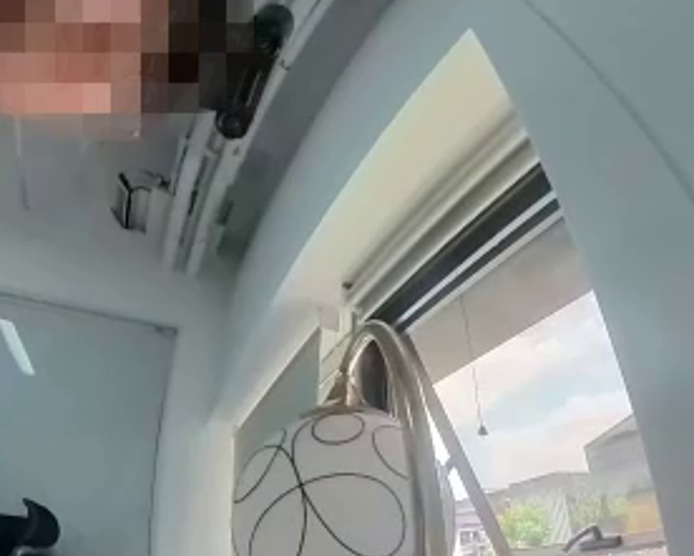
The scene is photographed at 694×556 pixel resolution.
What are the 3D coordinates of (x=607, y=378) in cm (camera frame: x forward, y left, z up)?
(56.6, -46.8, -16.0)

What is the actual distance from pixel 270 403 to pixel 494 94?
4.367 ft

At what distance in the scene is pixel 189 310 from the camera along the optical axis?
8.060ft

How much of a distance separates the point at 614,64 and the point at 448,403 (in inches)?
30.26

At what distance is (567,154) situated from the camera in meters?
0.324

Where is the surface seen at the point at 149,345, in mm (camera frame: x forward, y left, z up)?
(2220, 1170, -338)

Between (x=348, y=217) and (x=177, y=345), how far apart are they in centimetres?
175.8

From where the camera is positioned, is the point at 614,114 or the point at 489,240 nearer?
the point at 614,114

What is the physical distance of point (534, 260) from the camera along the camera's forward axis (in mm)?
752

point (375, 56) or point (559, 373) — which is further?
point (375, 56)

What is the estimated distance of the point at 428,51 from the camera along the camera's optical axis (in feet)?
2.437

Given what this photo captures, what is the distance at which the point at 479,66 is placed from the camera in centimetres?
65.5

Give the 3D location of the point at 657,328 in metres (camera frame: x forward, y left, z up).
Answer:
(0.192, -0.196, -0.020)

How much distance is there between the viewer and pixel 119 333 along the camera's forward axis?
7.206ft

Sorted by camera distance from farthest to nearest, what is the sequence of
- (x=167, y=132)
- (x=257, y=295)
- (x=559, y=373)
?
(x=167, y=132) > (x=257, y=295) > (x=559, y=373)

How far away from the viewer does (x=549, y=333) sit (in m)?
0.678

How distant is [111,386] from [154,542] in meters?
0.864

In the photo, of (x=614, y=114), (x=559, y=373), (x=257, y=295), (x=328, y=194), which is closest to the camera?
(x=614, y=114)

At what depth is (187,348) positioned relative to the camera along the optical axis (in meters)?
2.299

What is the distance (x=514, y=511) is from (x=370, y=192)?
2.649 feet

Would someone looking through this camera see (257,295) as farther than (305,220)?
Yes

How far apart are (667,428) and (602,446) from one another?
53.8 centimetres

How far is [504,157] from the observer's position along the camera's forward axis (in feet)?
2.354
